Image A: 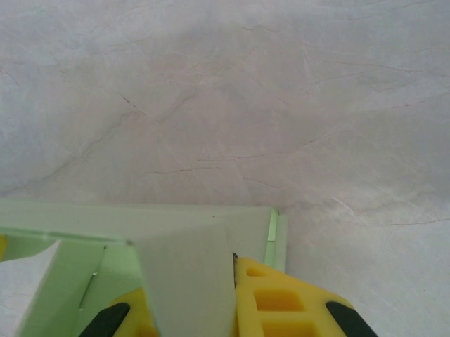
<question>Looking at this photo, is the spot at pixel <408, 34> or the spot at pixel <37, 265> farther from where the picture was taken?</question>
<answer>The spot at pixel <37, 265>.</answer>
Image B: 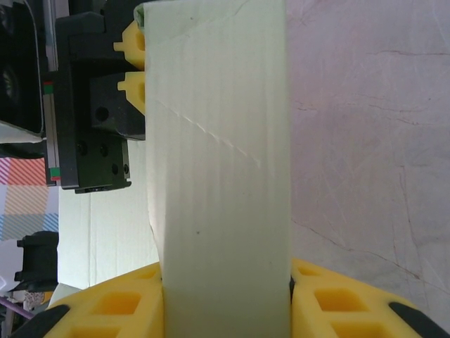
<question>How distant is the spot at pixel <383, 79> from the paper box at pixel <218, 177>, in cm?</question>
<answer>14.4 centimetres.</answer>
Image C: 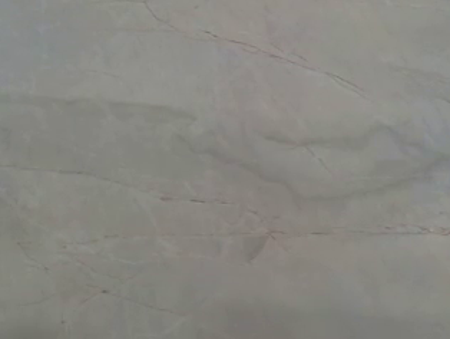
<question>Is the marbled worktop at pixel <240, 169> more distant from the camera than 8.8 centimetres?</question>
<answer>Yes.</answer>
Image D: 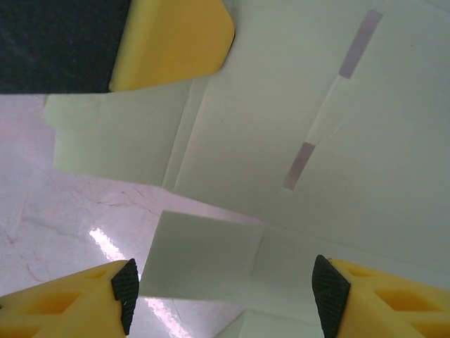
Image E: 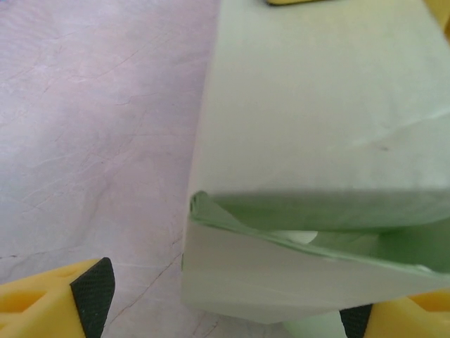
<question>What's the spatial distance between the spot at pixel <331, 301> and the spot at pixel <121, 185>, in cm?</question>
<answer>13.5 centimetres.</answer>
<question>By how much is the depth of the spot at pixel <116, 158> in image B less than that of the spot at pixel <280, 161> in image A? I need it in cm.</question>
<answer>6.3 centimetres.</answer>
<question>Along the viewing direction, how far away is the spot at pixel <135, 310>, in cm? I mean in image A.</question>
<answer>6.0 centimetres.</answer>
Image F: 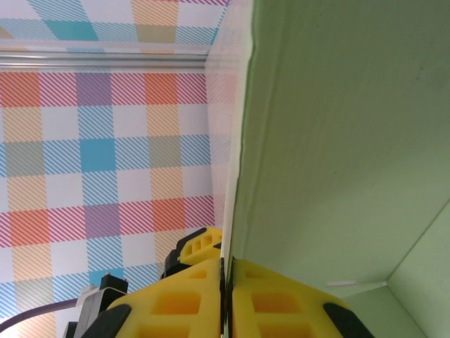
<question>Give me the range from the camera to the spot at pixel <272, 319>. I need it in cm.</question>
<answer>5.7 centimetres.</answer>
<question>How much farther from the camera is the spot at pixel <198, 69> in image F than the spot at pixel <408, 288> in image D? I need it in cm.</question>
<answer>71.0 centimetres.</answer>
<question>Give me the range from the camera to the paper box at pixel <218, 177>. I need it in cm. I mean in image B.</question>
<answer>7.2 centimetres.</answer>
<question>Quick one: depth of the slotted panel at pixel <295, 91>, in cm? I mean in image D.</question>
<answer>8.9 centimetres.</answer>
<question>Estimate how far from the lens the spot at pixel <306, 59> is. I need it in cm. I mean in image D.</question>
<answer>8.5 centimetres.</answer>
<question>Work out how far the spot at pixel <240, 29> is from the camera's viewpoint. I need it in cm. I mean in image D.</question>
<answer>8.6 centimetres.</answer>
